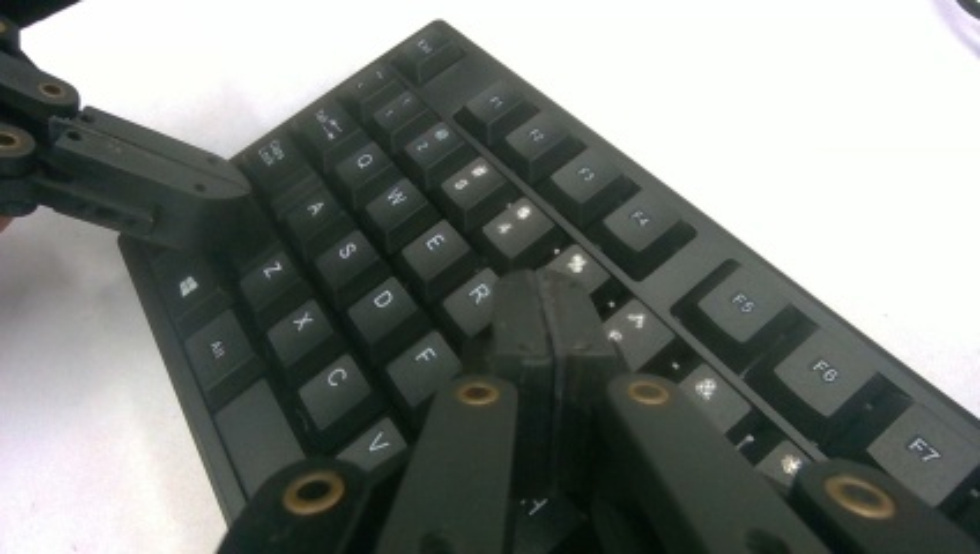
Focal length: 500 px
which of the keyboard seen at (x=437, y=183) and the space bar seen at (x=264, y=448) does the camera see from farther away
keyboard
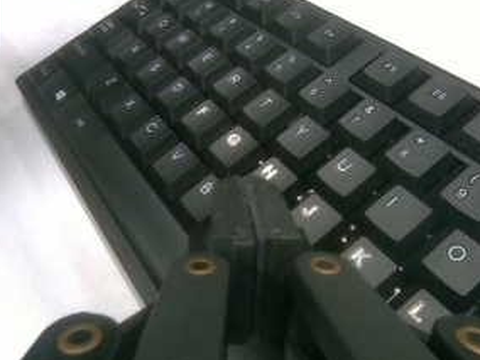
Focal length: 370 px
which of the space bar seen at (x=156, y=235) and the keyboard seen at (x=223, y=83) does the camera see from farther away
keyboard
